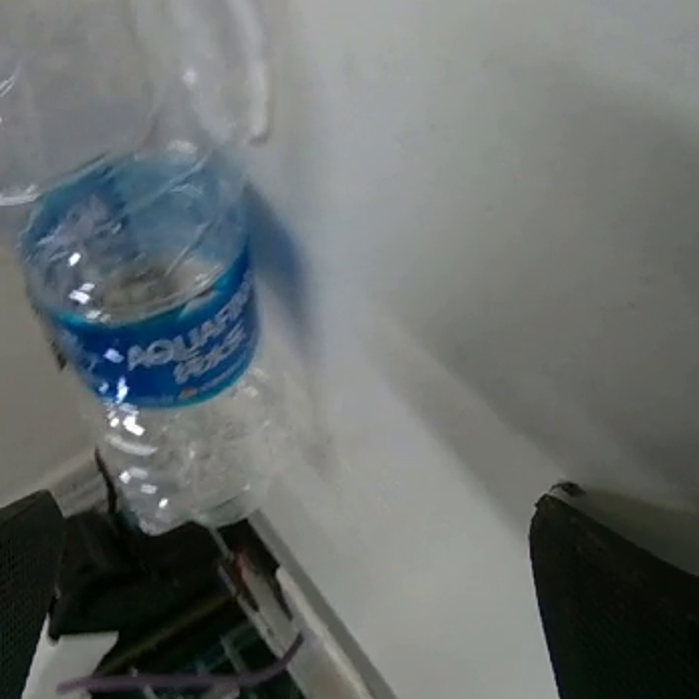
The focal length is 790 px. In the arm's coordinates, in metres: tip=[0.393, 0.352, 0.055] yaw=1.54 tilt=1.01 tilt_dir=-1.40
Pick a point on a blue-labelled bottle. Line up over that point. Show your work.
Blue-labelled bottle: at (160, 323)
Spot straight below the gripper: (462, 406)
Offset right in the picture ≈ -0.066 m
Offset up in the picture ≈ -0.021 m (measured parallel to the ground, though from here the point appears above the landing spot)
Picture right, in the arm's axes = (cos(yaw), sin(yaw)) = (cos(1.54), sin(1.54)) = (0.031, 1.000)
Picture up, in the arm's axes = (-sin(yaw), cos(yaw)) = (-1.000, 0.031)
Move = offset right * picture right + offset up * picture up = -0.066 * (0.031, 1.000) + (-0.021) * (-1.000, 0.031) = (0.019, -0.067) m
Goal = tip + move = (0.393, 0.352) + (0.019, -0.067) = (0.412, 0.285) m
Distance to move = sqrt(0.019^2 + (-0.067)^2) = 0.070 m
Lined up before the move (within 0.02 m)? 0.070 >= 0.02, so no
